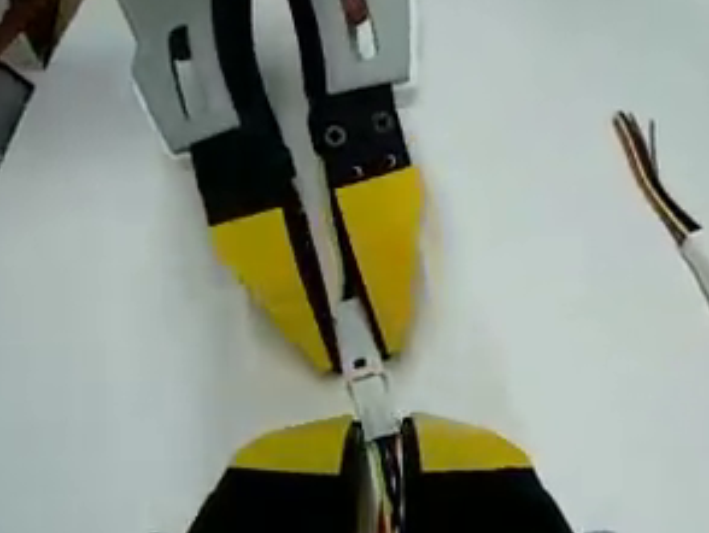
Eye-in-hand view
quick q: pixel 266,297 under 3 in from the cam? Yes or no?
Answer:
no
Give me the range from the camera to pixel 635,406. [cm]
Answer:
I'd estimate 12.2 cm.
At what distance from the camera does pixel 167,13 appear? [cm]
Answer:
I'd estimate 12.1 cm.
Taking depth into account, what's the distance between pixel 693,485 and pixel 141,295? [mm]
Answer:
~181 mm
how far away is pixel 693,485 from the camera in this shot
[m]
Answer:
Maybe 0.106 m.
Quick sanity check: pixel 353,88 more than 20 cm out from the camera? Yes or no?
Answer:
no
